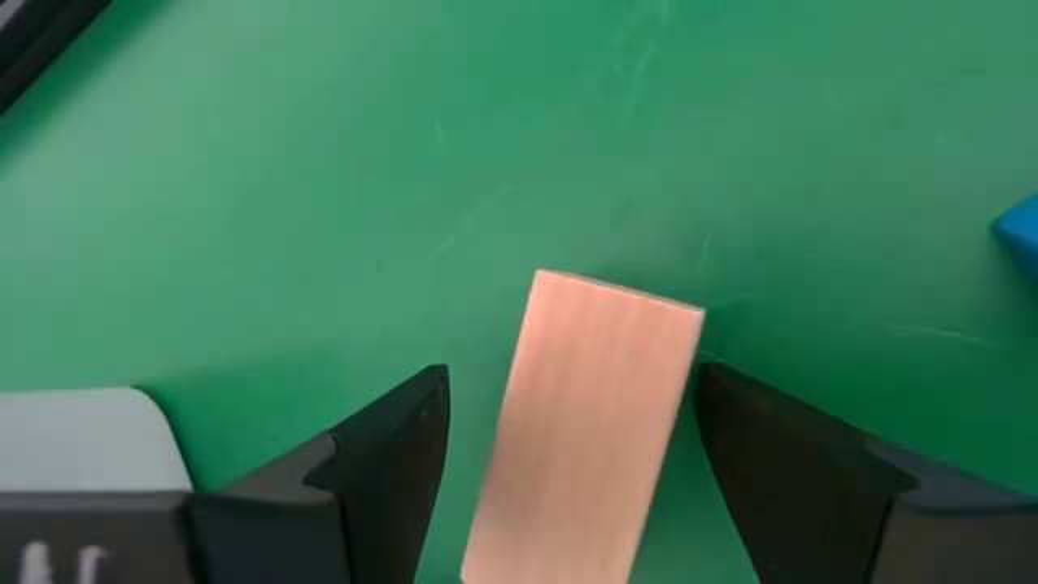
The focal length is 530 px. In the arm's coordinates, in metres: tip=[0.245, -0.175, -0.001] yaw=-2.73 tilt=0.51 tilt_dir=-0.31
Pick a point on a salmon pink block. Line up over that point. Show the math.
Salmon pink block: pixel (592, 424)
Going straight down, the gripper lands at: (571, 387)
Gap right in the image ≈ 0.009 m
Gap up in the image ≈ -0.002 m
Image right, in the arm's axes = (cos(yaw), sin(yaw)) = (cos(-2.73), sin(-2.73)) = (-0.916, -0.400)
Image up, in the arm's axes = (-sin(yaw), cos(yaw)) = (0.400, -0.916)
Move = gap right × image right + gap up × image up = 0.009 × (-0.916, -0.400) + (-0.002) × (0.400, -0.916) = (-0.009, -0.002) m
New position = tip + move = (0.245, -0.175) + (-0.009, -0.002) = (0.236, -0.177) m
Length of the move = √((-0.009)² + (-0.002)²) = 0.009 m
Lined up before the move (within 0.02 m)? 0.009 < 0.02, so yes
